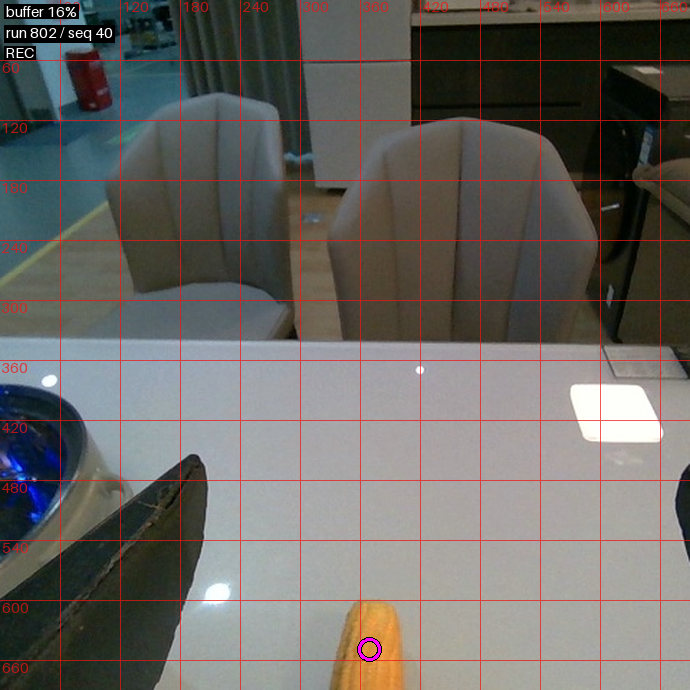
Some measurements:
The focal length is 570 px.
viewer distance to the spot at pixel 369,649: 37.2 cm
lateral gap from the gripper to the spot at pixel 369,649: 2.5 cm left
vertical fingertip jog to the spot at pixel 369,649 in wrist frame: 28.5 cm down
